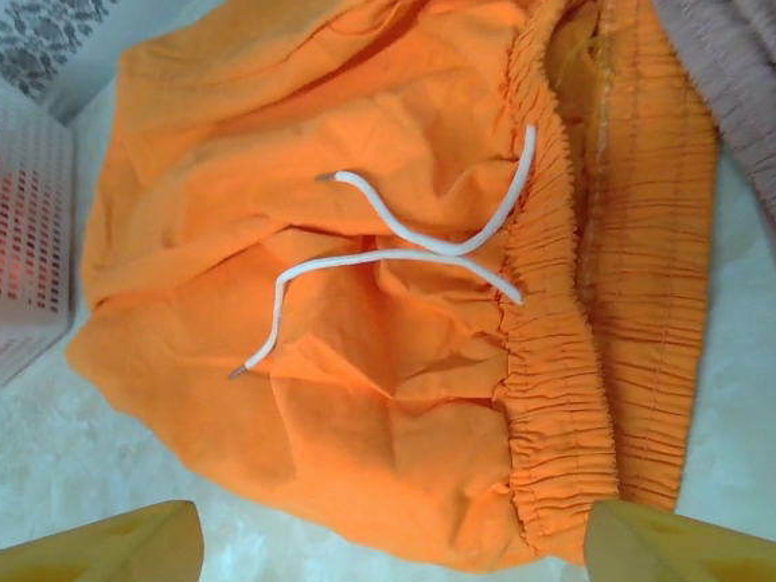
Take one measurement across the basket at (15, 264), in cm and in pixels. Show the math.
True span ≈ 31.3 cm
Edge pixels: (16, 89), (16, 374)
Span in pixels = 374 - 89 = 285 px
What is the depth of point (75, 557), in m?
0.070
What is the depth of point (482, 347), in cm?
23.5
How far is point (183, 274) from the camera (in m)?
0.382
